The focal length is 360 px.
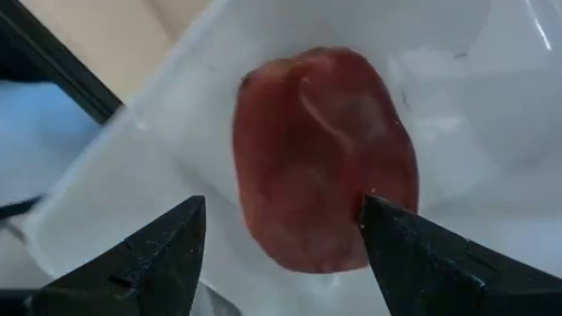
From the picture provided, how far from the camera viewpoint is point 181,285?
7.9 centimetres

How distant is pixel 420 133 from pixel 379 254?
7.9cm

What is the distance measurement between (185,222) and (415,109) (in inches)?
4.40

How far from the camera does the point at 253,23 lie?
0.142 meters

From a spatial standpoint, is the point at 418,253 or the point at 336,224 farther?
the point at 336,224

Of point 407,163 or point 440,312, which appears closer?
point 440,312

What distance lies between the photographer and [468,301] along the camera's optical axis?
0.066 m

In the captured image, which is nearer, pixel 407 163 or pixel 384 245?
pixel 384 245

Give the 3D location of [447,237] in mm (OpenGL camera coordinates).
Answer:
(36, -17, -80)

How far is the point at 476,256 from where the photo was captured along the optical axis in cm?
7.2

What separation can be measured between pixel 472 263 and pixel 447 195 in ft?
0.373

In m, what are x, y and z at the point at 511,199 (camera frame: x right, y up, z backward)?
(0.106, -0.019, -0.172)

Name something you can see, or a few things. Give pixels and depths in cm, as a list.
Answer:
- red fruit (325,155): 11.9 cm
- white bin (460,22): 13.5 cm

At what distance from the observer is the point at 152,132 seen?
0.175m

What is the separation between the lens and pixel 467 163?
0.164m

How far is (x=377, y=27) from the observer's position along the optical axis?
5.48 inches

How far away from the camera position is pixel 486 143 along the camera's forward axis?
6.23 inches

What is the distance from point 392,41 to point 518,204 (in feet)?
0.325
